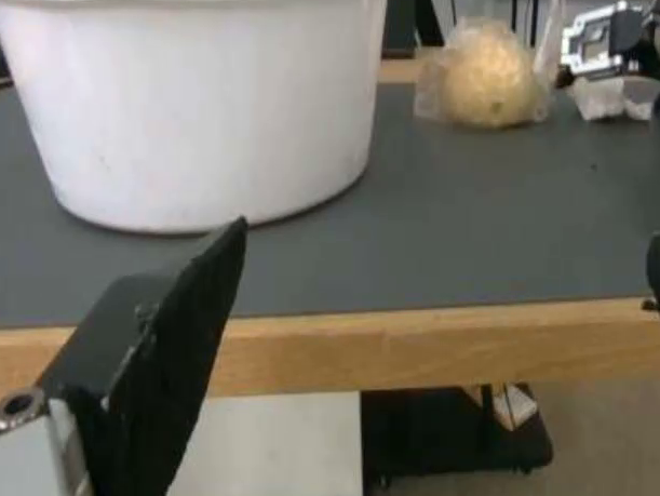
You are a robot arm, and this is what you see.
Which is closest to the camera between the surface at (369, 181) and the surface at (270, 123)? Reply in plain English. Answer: The surface at (270, 123) is closest.
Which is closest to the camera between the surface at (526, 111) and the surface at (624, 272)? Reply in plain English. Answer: The surface at (624, 272) is closest.
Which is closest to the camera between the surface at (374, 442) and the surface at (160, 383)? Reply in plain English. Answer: The surface at (160, 383) is closest.
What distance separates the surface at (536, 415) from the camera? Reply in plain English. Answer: It's about 1288 millimeters away.
